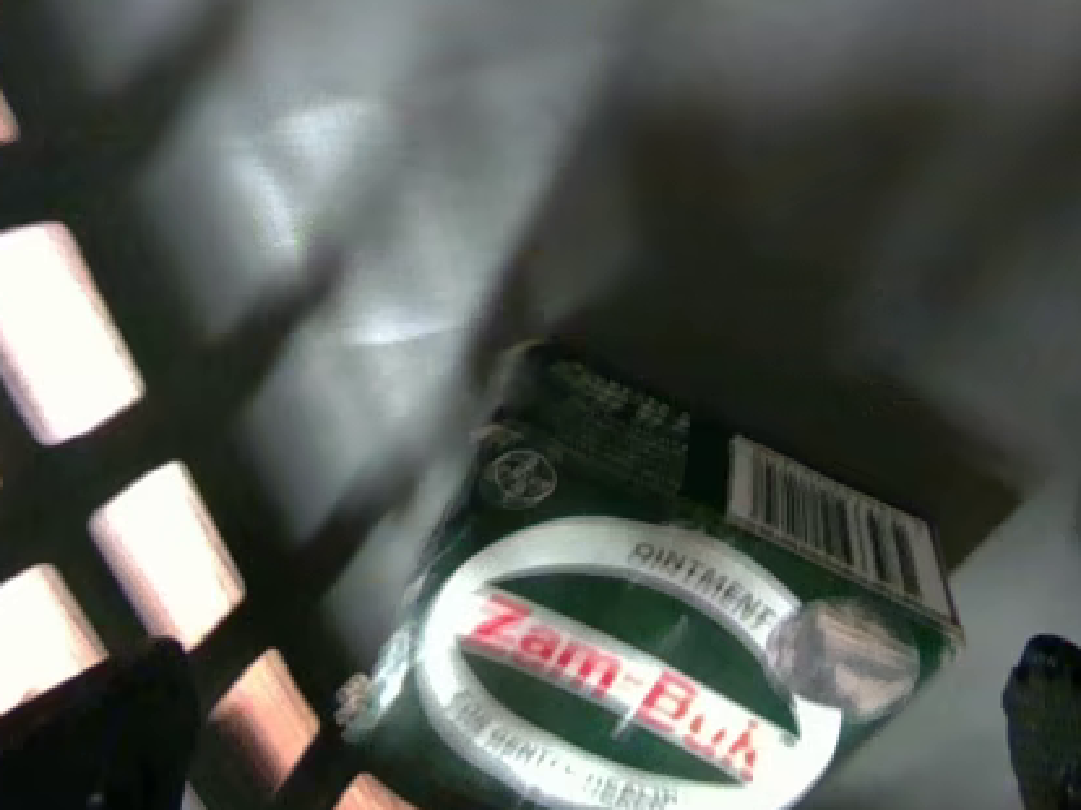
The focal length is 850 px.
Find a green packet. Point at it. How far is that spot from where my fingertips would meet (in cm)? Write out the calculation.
Where the fingertips would meet: at (582, 685), depth ≈ 9.5 cm
Green packet: at (681, 615), depth ≈ 10.3 cm
Forward = object depth − fingertip depth = 10.3 − 9.5 = 0.8 cm
Right of the fingertips ≈ 1.2 cm
Down from the fingertips ≈ -0.6 cm
Total distance = √(forward² + right² + down²) = √(0.8² + 1.2² + (-0.6)²) = 1.6 cm
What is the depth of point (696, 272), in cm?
10.8
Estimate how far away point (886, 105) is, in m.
0.094
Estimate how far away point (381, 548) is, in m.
0.140
